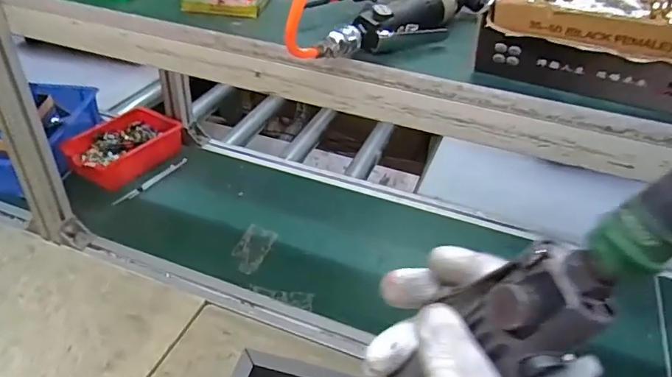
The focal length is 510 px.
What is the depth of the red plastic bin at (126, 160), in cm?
99.8
